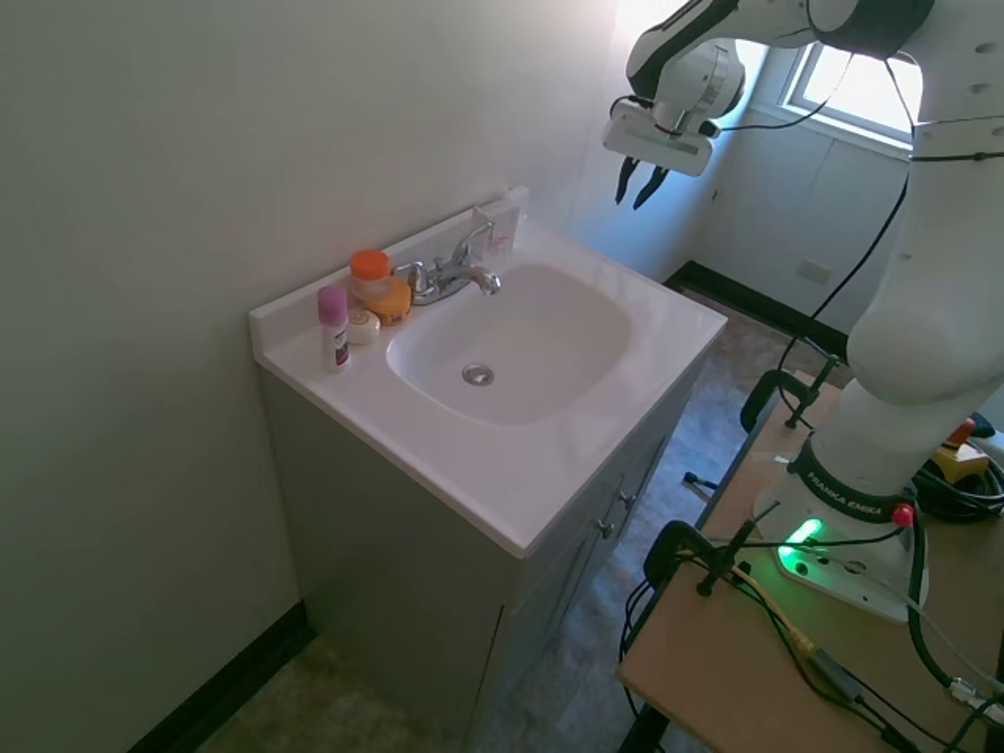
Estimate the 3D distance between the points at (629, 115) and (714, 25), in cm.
29.1
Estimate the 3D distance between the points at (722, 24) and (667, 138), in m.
0.33
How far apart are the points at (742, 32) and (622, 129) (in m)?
0.33
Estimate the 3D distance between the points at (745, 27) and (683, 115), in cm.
28.1
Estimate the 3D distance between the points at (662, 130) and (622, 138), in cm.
6.9
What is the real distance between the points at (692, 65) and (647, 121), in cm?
17.1
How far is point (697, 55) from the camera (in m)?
0.90
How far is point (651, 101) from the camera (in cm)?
94.1
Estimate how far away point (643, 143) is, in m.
1.09
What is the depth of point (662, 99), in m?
0.93
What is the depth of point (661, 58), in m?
0.86
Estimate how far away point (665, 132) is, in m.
1.06
